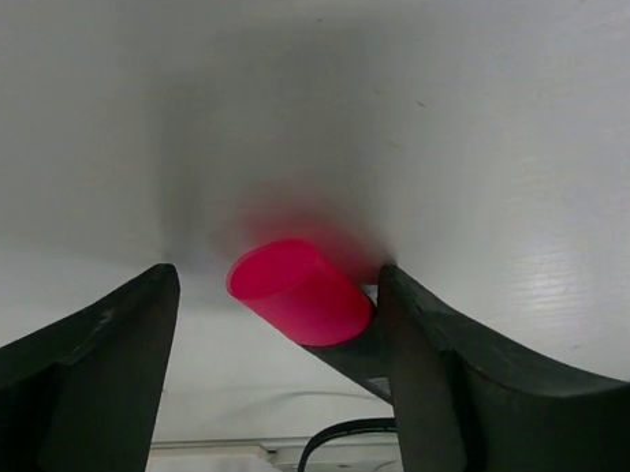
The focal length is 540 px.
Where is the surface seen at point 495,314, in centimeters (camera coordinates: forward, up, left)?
(16.8, -2.4, -5.6)

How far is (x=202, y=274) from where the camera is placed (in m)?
0.157

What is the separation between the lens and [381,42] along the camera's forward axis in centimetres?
9.1

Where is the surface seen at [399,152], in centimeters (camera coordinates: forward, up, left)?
(11.2, 1.8, -1.8)

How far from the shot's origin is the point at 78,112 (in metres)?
0.107

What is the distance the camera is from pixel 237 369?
0.215 meters

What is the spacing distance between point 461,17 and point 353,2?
0.059ft

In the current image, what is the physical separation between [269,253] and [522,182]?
6.2 cm

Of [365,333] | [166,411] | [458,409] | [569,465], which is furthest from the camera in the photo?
[166,411]

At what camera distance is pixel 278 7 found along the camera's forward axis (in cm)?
8.6

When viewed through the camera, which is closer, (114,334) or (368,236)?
(114,334)

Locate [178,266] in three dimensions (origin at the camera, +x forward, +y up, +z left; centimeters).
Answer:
(15.4, -0.9, 4.0)

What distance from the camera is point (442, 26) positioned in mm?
88

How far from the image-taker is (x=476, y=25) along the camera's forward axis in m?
0.088

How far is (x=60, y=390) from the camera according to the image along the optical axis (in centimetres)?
7.5

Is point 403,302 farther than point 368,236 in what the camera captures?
No

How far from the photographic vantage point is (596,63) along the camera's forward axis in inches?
3.65

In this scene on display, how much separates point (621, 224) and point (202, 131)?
0.100m

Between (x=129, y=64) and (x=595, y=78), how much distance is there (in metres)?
0.085

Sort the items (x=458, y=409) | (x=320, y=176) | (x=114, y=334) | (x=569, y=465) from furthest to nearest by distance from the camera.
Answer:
(x=320, y=176), (x=114, y=334), (x=458, y=409), (x=569, y=465)

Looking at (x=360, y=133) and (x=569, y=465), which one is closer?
(x=569, y=465)

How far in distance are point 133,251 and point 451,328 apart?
9.2 cm

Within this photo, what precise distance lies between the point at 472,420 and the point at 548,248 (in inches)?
3.24
